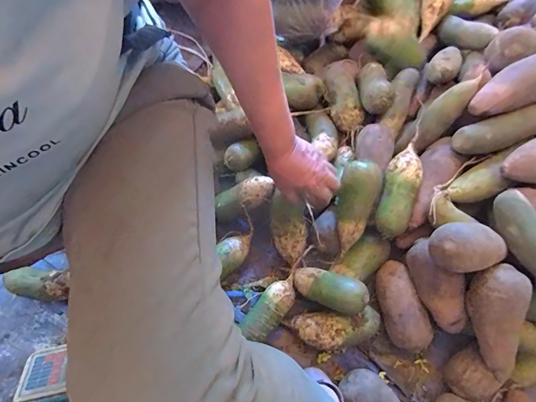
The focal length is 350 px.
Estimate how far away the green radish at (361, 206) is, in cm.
58.7
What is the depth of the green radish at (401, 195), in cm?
59.4
